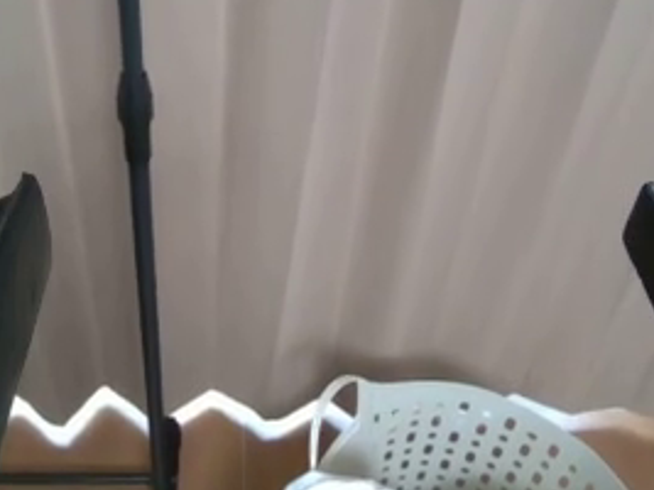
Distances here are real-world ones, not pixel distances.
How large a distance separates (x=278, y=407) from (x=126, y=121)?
83.6cm

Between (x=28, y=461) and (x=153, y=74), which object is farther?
(x=28, y=461)

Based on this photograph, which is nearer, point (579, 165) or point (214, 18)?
point (214, 18)

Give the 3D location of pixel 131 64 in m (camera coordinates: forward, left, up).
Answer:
(0.728, 0.181, 0.165)

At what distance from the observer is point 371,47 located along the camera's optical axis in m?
0.988

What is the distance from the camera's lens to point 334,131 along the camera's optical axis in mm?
1059

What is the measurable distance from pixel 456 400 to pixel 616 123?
455 millimetres

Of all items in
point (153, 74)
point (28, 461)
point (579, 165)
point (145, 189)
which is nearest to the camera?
point (145, 189)

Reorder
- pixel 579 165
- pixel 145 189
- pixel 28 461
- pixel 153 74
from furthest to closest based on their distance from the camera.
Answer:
pixel 28 461
pixel 579 165
pixel 153 74
pixel 145 189

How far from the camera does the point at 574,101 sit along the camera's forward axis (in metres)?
1.067

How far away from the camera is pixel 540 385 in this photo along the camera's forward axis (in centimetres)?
154.1

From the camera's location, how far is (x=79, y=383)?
1.407m

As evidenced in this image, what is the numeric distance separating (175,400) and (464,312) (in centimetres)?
54.3

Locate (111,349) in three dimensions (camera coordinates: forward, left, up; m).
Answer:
(1.400, 0.383, -0.184)

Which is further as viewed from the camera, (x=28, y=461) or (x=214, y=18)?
(x=28, y=461)

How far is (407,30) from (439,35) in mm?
38

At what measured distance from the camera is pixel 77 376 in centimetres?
138.7

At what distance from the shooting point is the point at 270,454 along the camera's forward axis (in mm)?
1465

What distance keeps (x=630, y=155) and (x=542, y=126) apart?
15.2 cm

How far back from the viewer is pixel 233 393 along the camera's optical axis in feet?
4.905

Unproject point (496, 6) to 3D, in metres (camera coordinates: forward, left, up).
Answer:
(0.951, -0.195, 0.279)

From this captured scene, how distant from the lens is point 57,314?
127.5 cm

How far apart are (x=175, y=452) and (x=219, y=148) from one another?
23.22 inches
